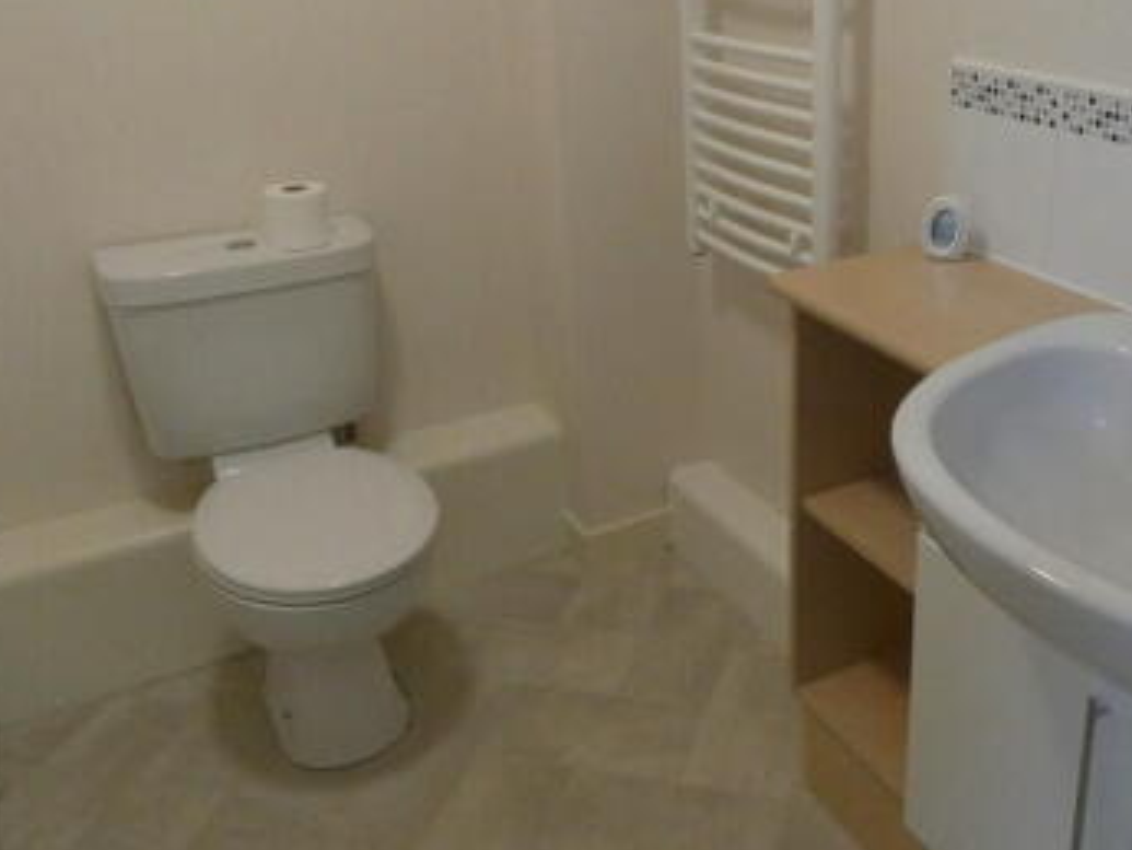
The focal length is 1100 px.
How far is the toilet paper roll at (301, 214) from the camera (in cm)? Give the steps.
Endpoints: (260, 215), (332, 215)
Physical size ≈ 13.0 cm
Size in pixels = 332 - 260 = 72 px
Depth = focal length × physical size / size in pixels = 1100 × 13.0 / 72 = 198.6 cm
